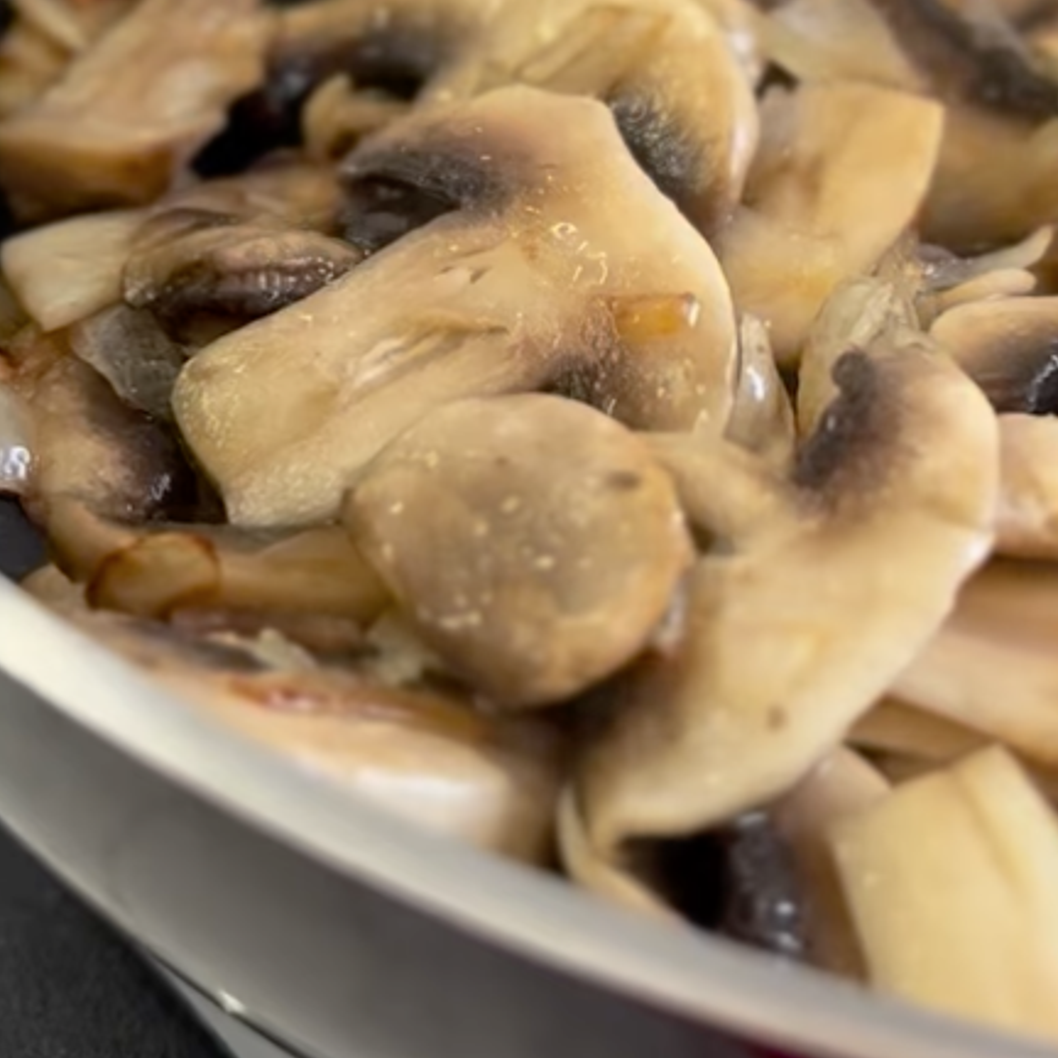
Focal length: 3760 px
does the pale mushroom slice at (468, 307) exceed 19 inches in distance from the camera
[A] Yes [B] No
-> B
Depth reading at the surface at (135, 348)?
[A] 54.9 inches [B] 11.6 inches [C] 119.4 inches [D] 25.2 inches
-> B
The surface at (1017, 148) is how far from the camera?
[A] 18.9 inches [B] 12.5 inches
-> B
